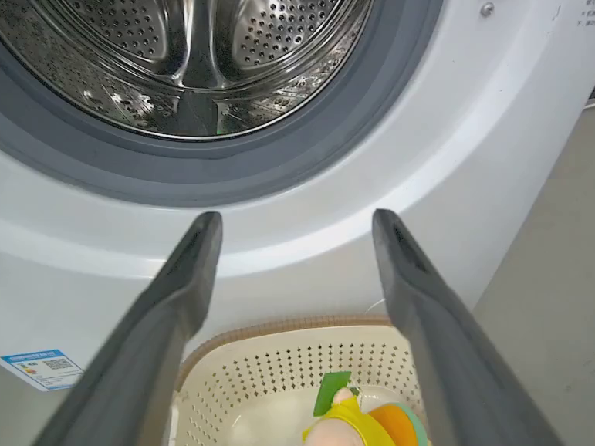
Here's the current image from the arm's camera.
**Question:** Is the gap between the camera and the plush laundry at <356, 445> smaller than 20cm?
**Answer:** No.

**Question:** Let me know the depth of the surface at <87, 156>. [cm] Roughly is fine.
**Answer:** 30cm.

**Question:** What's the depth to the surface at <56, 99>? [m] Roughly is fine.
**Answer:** 0.32m.

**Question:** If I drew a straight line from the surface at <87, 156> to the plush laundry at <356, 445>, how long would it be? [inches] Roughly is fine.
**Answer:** 14in.

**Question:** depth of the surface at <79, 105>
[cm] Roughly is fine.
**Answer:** 33cm.

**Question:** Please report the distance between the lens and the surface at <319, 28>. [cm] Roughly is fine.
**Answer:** 59cm.

